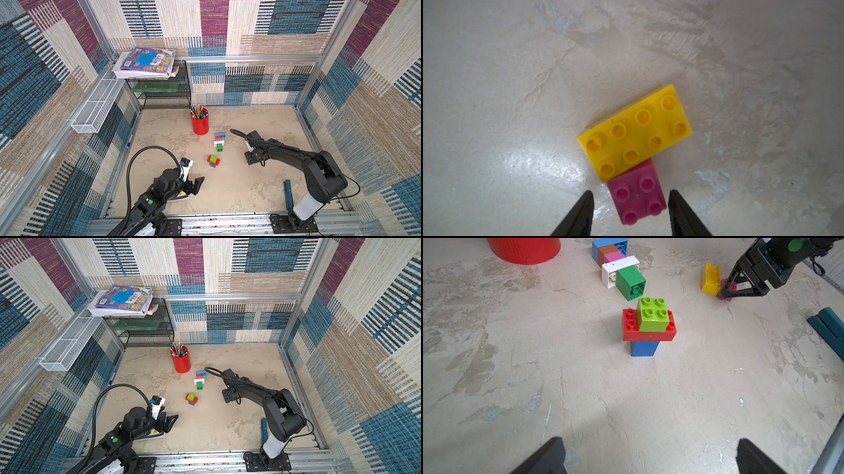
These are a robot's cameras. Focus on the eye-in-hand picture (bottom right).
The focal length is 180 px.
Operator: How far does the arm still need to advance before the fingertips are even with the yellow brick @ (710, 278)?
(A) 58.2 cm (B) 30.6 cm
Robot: B
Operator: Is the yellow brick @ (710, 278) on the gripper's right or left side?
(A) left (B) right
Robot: B
